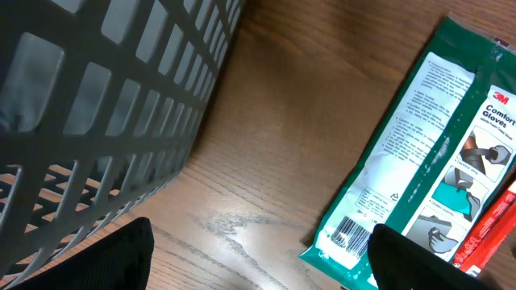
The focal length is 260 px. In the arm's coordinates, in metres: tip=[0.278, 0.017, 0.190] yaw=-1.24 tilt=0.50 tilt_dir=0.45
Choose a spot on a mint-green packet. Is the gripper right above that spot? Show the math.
Mint-green packet: pixel (441, 147)
Where the gripper would land: (270, 182)
Offset right in the image ≈ 0.174 m
Offset up in the image ≈ 0.040 m
Image right, in the arm's axes = (cos(yaw), sin(yaw)) = (cos(-1.24), sin(-1.24)) = (0.325, -0.946)
Image up, in the arm's axes = (-sin(yaw), cos(yaw)) = (0.946, 0.325)
Move = offset right · image right + offset up · image up = 0.174 · (0.325, -0.946) + 0.040 · (0.946, 0.325) = (0.094, -0.152) m
New position = tip + move = (0.278, 0.017) + (0.094, -0.152) = (0.372, -0.135) m
Distance to move = √(0.094² + (-0.152)²) = 0.179 m
Lined up (within 0.02 m)? 0.179 ≥ 0.02, so no
